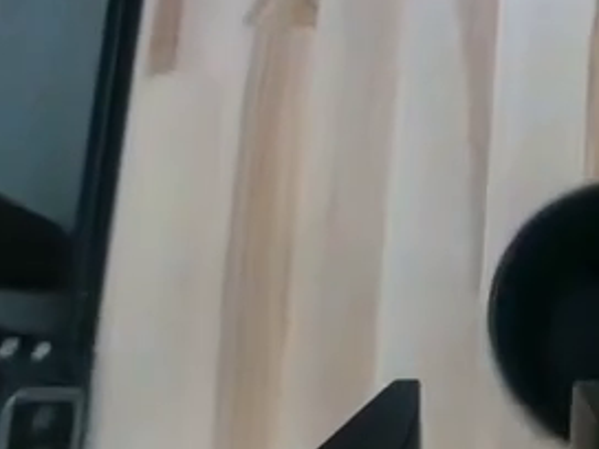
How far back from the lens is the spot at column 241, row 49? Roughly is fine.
39 cm
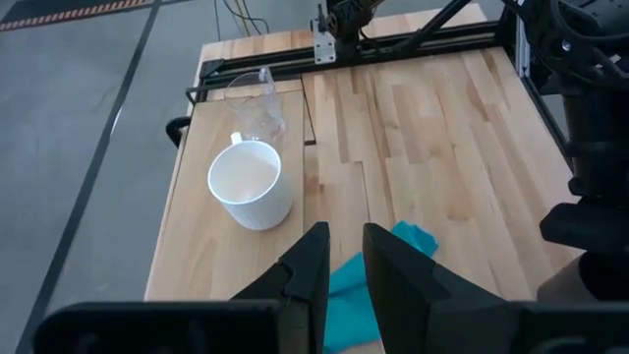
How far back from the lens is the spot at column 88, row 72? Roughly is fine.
226 cm
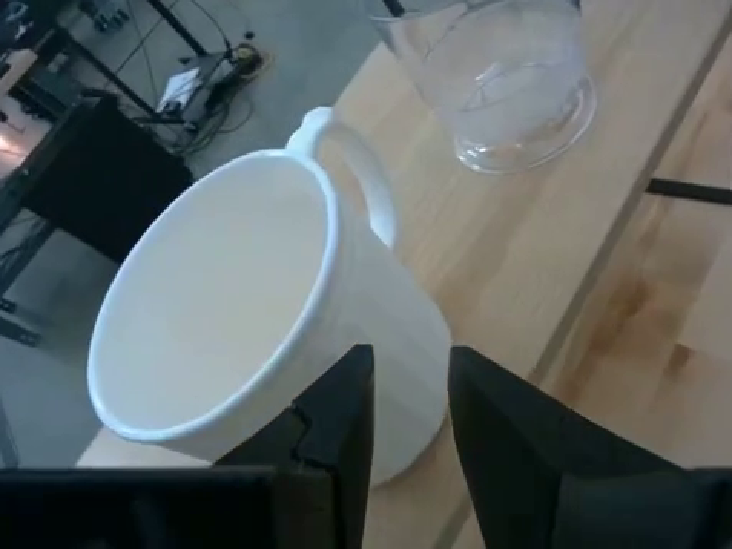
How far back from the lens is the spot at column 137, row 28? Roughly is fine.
308 cm
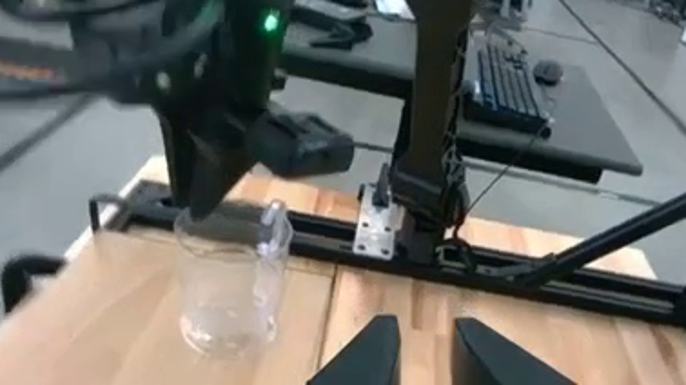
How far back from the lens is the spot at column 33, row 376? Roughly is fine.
36 cm
